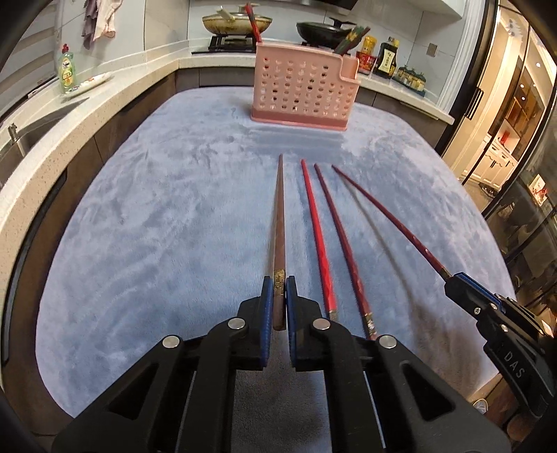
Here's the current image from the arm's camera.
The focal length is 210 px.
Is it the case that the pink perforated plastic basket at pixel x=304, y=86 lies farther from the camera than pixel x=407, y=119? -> no
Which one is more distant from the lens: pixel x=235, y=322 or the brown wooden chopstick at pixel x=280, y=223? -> the brown wooden chopstick at pixel x=280, y=223
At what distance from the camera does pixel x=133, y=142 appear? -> 27.8 centimeters
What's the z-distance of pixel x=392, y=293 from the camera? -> 17.6 centimeters
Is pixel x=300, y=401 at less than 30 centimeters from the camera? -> yes
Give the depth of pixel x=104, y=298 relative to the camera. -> 13.4 centimeters
